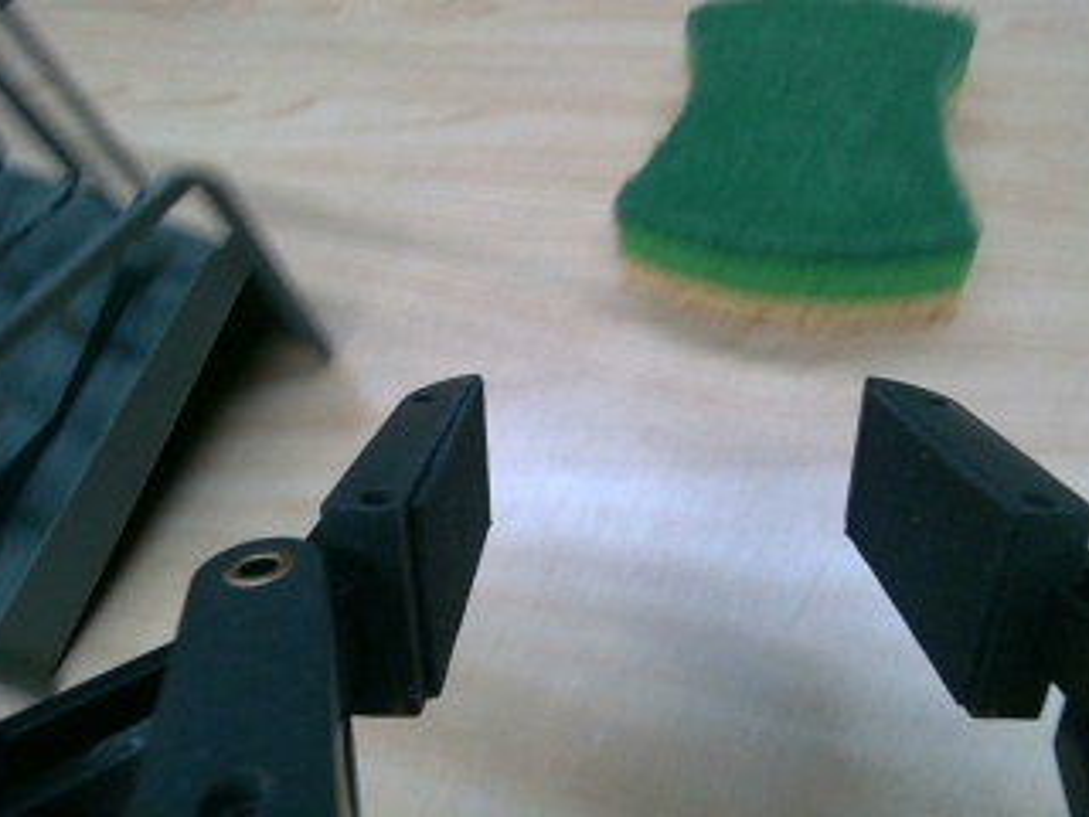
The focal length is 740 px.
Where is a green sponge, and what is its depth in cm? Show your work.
Location: (801, 161)
Endpoints: (644, 165), (951, 165)
Size in pixels = 951 - 644 = 307 px
Real size ≈ 6.6 cm
Depth = focal length * real size / size in pixels = 740 * 6.6 / 307 = 15.9 cm
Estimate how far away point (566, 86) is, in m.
0.237
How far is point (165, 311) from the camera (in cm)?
14.6
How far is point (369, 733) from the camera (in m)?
0.133
